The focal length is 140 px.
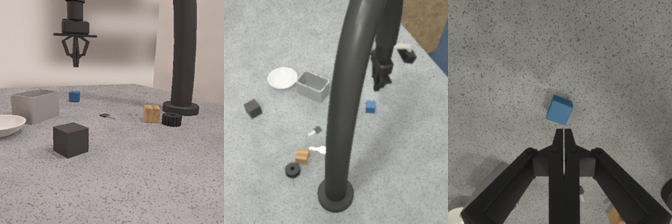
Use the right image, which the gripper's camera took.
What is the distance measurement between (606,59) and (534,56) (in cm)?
9.5

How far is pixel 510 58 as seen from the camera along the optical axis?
0.617 ft

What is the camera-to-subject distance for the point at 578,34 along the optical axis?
177mm

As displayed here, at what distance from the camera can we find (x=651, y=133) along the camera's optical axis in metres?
0.227

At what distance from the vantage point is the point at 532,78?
0.197 m

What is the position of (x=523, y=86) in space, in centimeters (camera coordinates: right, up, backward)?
(-5.2, 3.6, -20.1)

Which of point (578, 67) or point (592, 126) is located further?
point (592, 126)

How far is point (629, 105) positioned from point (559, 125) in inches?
4.27

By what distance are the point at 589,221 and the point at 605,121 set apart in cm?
24.1

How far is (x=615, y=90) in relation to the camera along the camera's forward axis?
202 millimetres

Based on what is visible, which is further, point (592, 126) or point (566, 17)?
point (592, 126)

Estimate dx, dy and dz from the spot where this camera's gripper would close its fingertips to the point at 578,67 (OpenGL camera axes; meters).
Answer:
(0.022, 0.080, -0.071)

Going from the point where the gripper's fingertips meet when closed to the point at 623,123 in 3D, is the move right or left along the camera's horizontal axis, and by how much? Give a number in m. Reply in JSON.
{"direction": "right", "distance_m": 0.096}

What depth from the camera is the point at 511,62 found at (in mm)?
190

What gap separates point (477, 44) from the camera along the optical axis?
0.182 meters

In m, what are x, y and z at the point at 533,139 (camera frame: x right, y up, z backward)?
(-0.044, -0.046, -0.234)

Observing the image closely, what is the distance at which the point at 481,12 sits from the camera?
0.169 meters

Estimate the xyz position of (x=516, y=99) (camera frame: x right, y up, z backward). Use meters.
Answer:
(-0.064, 0.018, -0.209)

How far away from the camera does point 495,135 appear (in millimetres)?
232

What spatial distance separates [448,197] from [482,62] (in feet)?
0.935

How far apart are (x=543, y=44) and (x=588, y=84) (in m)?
0.079

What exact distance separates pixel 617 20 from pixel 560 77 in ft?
0.314

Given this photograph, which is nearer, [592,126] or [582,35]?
[582,35]

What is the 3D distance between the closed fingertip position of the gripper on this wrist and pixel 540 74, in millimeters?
108
